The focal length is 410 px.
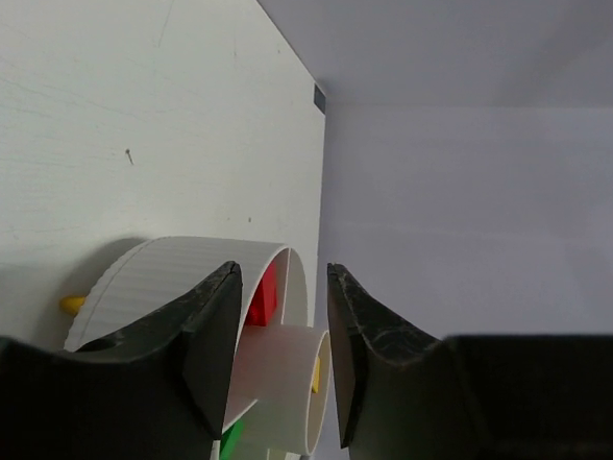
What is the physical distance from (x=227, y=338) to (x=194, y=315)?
31 mm

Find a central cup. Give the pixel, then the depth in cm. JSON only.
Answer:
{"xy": [283, 372], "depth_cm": 19.1}

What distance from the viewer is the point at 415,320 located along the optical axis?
0.845m

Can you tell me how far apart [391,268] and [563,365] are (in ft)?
2.728

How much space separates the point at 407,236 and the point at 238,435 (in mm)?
702

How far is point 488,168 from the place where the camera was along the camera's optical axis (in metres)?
0.794

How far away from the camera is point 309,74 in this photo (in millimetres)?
635

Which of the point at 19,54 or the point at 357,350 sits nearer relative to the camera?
the point at 357,350

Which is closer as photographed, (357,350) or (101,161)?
(357,350)

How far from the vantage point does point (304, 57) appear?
1.873 ft

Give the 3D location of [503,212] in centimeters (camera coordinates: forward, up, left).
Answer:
(79.4, 3.4, -37.9)

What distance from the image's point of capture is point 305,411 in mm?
186

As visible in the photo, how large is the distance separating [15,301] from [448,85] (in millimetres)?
666

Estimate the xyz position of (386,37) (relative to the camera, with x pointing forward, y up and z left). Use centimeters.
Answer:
(48.4, 22.9, -9.5)

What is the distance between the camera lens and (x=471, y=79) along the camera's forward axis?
24.97 inches

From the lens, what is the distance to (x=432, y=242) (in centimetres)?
82.7

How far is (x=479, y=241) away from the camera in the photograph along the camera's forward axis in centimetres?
80.8

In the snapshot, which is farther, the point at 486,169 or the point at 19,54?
the point at 486,169
